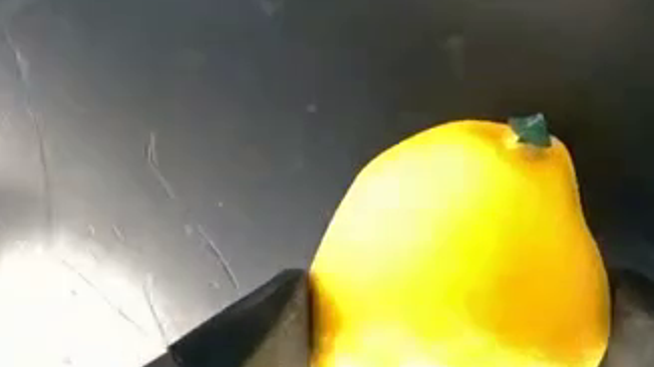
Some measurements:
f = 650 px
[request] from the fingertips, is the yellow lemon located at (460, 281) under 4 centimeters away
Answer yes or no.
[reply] yes
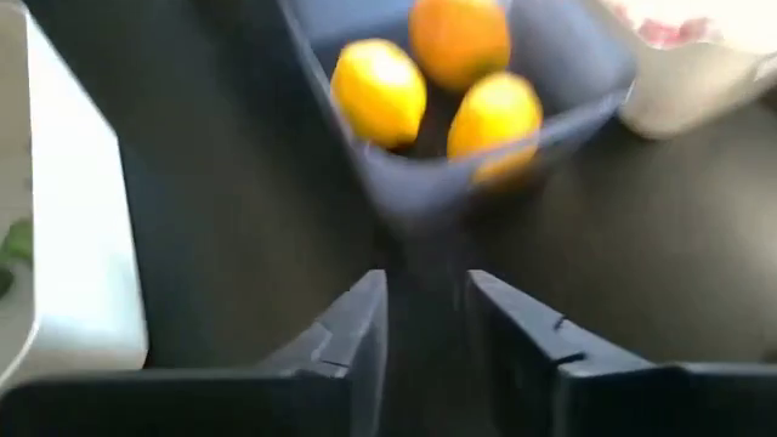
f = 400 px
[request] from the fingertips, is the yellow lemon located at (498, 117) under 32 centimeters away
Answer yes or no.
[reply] yes
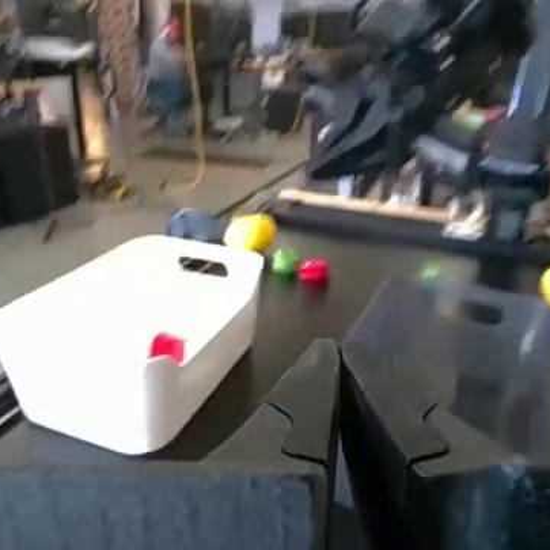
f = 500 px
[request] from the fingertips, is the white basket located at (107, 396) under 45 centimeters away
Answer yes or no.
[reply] yes
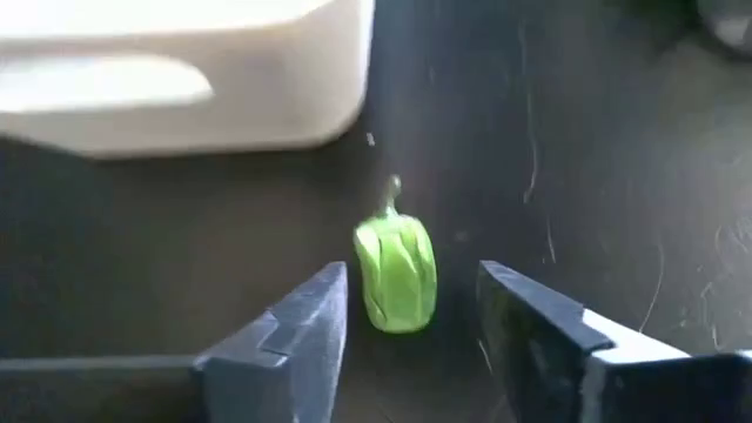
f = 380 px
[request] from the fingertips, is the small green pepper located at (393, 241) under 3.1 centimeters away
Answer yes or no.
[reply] yes
